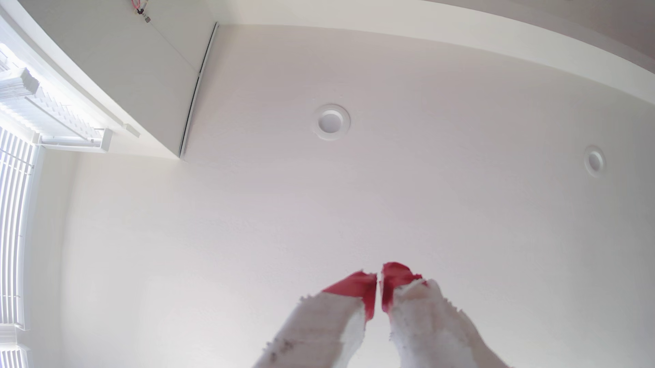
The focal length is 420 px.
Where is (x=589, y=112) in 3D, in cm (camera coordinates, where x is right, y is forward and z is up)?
(39.6, 55.9, 13.0)

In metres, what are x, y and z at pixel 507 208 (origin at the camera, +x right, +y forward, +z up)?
(0.219, 0.530, -0.022)

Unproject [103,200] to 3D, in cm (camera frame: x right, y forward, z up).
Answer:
(-37.0, 54.7, -1.3)

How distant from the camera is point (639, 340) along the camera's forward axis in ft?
1.576

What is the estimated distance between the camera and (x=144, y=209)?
542mm

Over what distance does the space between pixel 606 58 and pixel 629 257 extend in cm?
32.4

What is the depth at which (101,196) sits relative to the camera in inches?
21.62

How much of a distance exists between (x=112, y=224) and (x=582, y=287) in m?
0.700

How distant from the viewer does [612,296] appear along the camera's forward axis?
0.499 metres

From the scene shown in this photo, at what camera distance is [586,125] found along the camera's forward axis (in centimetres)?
55.5

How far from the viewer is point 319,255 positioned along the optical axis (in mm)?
525

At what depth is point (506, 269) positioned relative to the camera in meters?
0.514

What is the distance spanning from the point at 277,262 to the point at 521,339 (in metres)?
0.345

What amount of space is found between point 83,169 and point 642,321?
96.3 centimetres

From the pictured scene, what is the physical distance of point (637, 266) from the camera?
506mm

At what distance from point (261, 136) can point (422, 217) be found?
9.36 inches

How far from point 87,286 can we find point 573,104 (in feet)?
2.682

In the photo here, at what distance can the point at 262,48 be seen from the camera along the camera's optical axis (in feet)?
1.911
